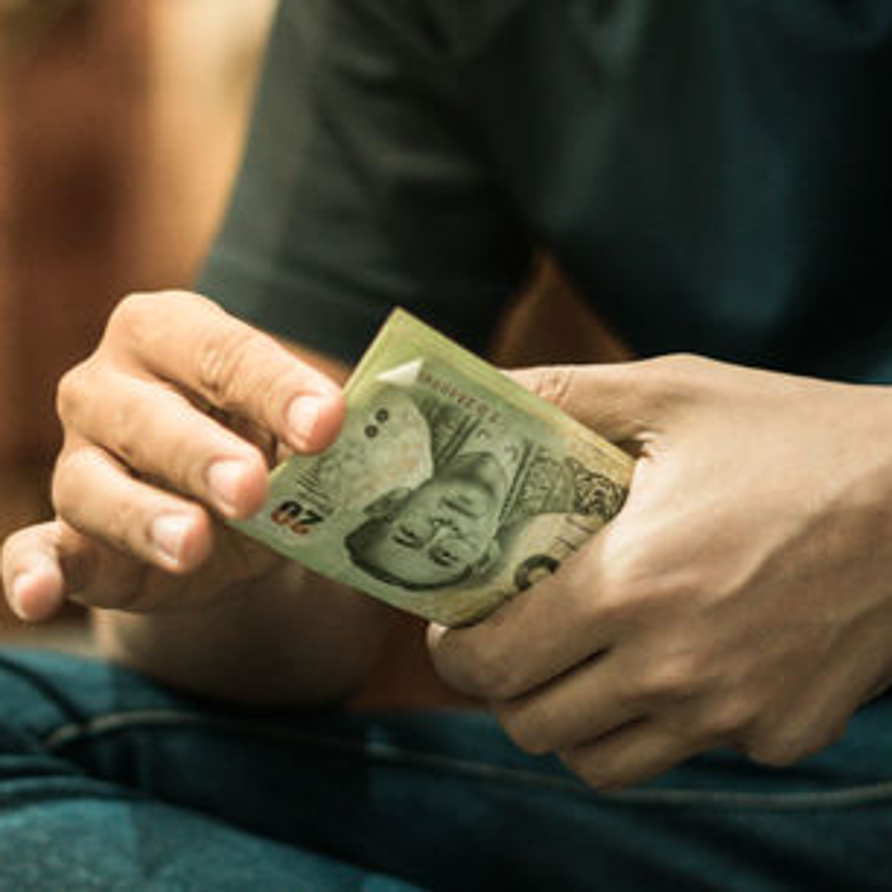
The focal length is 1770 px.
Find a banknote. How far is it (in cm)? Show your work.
Position in the image: (441, 482)
Edges: (237, 523), (631, 467)
Size in the image = √((631 - 237)² + (523 - 467)²) = 398 px
True size ≈ 10.4 cm
Distance from the camera = focal length · true size / size in the image = 1770 · 10.4 / 398 = 46.3 cm
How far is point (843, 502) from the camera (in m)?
0.472
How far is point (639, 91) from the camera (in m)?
0.641
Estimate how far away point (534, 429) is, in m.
0.464
